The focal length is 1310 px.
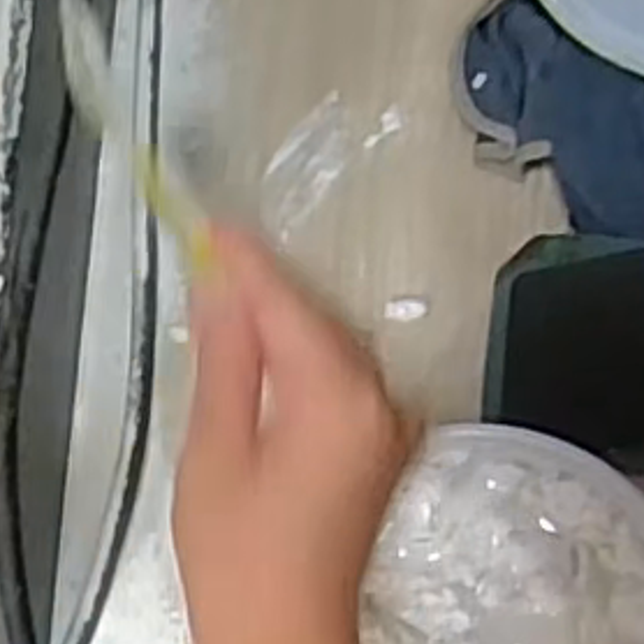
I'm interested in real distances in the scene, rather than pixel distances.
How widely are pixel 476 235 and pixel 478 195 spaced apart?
0.058ft

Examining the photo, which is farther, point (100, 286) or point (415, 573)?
point (100, 286)

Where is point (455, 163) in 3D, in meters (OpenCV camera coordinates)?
(0.059, -0.069, 0.580)

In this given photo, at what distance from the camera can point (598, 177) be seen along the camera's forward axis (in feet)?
1.731

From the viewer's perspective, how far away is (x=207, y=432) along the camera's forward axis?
377 mm

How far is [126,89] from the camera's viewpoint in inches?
23.63

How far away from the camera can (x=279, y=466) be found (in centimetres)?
35.7

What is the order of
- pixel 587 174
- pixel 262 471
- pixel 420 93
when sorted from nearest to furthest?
pixel 262 471 → pixel 587 174 → pixel 420 93

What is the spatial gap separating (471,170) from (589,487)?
0.549 ft

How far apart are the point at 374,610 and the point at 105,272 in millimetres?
204

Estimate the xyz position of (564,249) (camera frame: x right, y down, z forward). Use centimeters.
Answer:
(9.7, -2.9, 52.5)

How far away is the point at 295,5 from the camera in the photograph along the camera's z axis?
23.73 inches

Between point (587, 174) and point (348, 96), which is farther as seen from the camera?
point (348, 96)

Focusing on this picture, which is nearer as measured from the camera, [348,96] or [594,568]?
[594,568]

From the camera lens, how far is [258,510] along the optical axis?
35.8 cm

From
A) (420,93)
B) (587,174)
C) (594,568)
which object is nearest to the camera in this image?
(594,568)

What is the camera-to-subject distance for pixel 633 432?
0.539 meters

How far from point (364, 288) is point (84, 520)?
0.159m

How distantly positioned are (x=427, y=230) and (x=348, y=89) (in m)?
0.074

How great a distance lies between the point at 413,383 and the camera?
56.2 cm

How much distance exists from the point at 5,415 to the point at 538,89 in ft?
0.883

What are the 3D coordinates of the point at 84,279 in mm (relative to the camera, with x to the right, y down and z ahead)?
(-105, -19, 594)

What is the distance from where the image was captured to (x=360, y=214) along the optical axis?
58.5 centimetres
